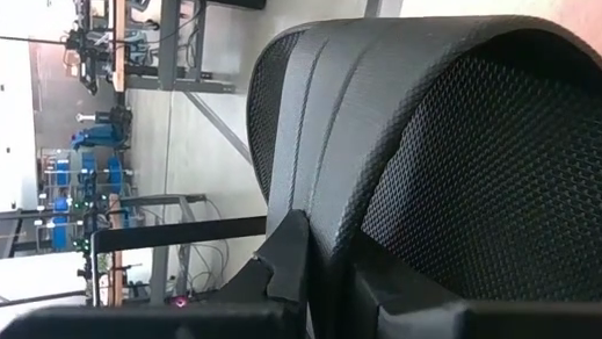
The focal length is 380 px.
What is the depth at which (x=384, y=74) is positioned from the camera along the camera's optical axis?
0.259ft

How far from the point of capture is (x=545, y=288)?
0.124 metres

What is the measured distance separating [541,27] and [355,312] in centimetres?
6.8

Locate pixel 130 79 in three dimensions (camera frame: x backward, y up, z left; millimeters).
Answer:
(-2503, 619, 1175)

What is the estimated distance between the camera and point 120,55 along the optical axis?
7.744ft

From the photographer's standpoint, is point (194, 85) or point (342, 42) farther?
point (194, 85)

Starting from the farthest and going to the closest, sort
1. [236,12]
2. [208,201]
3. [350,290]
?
[208,201], [236,12], [350,290]

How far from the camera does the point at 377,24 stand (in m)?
0.100

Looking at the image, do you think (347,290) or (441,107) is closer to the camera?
(347,290)

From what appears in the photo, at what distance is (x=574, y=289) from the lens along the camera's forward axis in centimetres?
11.9

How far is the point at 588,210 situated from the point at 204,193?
11.450 feet

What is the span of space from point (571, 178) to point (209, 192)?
3.347m

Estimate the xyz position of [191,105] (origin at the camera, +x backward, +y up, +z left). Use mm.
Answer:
(-3661, 639, 1084)

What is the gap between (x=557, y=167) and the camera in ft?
0.373

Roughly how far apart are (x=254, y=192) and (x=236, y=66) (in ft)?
3.108

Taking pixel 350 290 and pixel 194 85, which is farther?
pixel 194 85

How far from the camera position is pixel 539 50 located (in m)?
0.092

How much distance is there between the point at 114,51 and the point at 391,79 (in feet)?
8.862

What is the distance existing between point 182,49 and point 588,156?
312.7cm

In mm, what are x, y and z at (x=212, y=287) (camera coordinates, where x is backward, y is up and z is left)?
(-3280, -1034, 777)

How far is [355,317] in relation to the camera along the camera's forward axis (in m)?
0.069

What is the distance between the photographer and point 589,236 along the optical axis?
0.114 m

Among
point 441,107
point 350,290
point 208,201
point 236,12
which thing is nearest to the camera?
point 350,290
